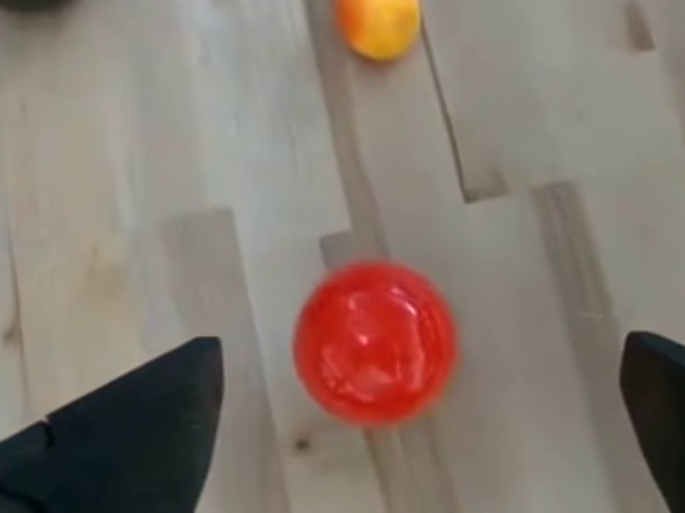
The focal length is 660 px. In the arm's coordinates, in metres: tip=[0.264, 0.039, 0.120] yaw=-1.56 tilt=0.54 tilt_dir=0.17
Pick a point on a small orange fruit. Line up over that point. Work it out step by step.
Small orange fruit: at (379, 17)
Where the gripper would land: (440, 373)
Offset right in the image ≈ -0.020 m
Offset up in the image ≈ 0.126 m
Image right, in the arm's axes = (cos(yaw), sin(yaw)) = (cos(-1.56), sin(-1.56)) = (0.011, -1.000)
Image up, in the arm's axes = (-sin(yaw), cos(yaw)) = (1.000, 0.011)
Move = offset right * image right + offset up * image up = -0.020 * (0.011, -1.000) + 0.126 * (1.000, 0.011) = (0.126, 0.021) m
Goal = tip + move = (0.264, 0.039) + (0.126, 0.021) = (0.390, 0.060) m
Length of the move = sqrt(0.126^2 + 0.021^2) = 0.128 m
Already lined up (within 0.02 m)? 0.128 >= 0.02, so no
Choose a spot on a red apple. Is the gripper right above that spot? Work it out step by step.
Red apple: at (375, 341)
Where the gripper would land: (440, 373)
Offset right in the image ≈ -0.020 m
Offset up in the image ≈ 0.009 m
Image right, in the arm's axes = (cos(yaw), sin(yaw)) = (cos(-1.56), sin(-1.56)) = (0.011, -1.000)
Image up, in the arm's axes = (-sin(yaw), cos(yaw)) = (1.000, 0.011)
Move = offset right * image right + offset up * image up = -0.020 * (0.011, -1.000) + 0.009 * (1.000, 0.011) = (0.009, 0.020) m
Goal = tip + move = (0.264, 0.039) + (0.009, 0.020) = (0.273, 0.059) m
Length of the move = sqrt(0.009^2 + 0.020^2) = 0.022 m
Lined up (within 0.02 m)? 0.022 >= 0.02, so no
